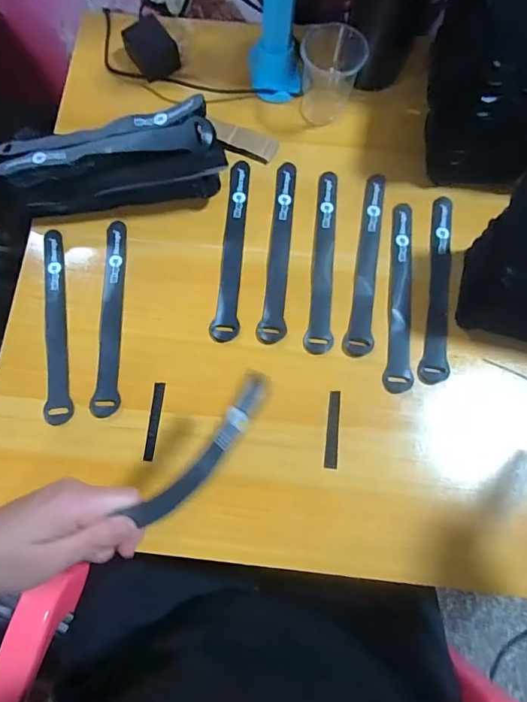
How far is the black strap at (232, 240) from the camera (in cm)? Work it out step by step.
Opposite edges: (246, 163), (222, 343)
Real span ≈ 18.3 cm
Span in the image = √((246 − 222)² + (343 − 163)²) = 182 px
Focal length ≈ 430 px
Depth = focal length × real span / span in the image = 430 × 18.3 / 182 = 43.2 cm
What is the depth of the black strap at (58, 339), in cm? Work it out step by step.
Opposite edges: (58, 231), (58, 426)
Real span ≈ 18.8 cm
Span in the image = 426 − 231 = 195 px
Depth = focal length × real span / span in the image = 430 × 18.8 / 195 = 41.5 cm
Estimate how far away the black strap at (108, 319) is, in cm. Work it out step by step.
Opposite edges: (123, 222), (103, 418)
Real span ≈ 19.0 cm
Span in the image = √((123 − 103)² + (418 − 222)²) = 197 px
Depth = focal length × real span / span in the image = 430 × 19.0 / 197 = 41.5 cm
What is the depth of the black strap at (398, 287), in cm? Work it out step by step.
Opposite edges: (398, 205), (396, 394)
Real span ≈ 18.4 cm
Span in the image = √((398 − 396)² + (394 − 205)²) = 189 px
Depth = focal length × real span / span in the image = 430 × 18.4 / 189 = 41.9 cm
